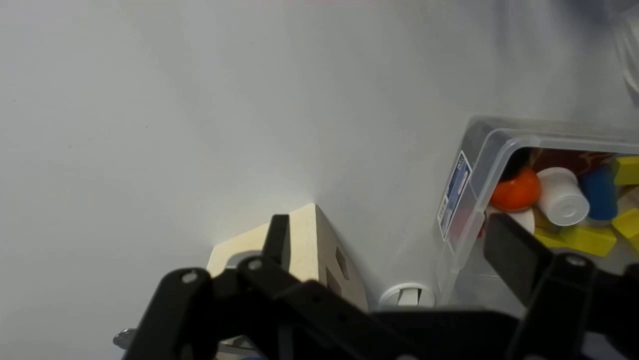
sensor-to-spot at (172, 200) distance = 41.5 centimetres.
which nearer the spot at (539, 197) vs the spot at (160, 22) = The spot at (160, 22).
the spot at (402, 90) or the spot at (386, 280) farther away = The spot at (386, 280).
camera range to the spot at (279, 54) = 33.3 centimetres.
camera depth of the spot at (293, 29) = 32.3 centimetres.
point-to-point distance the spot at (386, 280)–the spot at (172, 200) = 29.2 centimetres.
